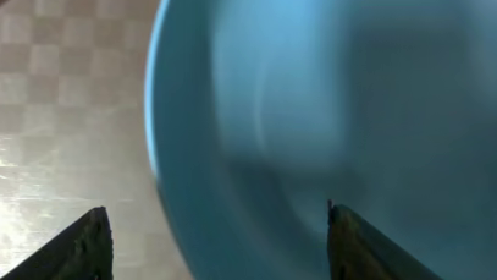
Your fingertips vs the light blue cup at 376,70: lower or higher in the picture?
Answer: Lower.
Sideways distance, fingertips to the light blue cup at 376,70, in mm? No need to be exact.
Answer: Right: 74 millimeters.
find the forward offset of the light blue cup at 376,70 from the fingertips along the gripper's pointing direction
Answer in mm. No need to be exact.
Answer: 94 millimeters.
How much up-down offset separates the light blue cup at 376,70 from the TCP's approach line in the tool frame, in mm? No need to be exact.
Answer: Up: 7 millimeters.
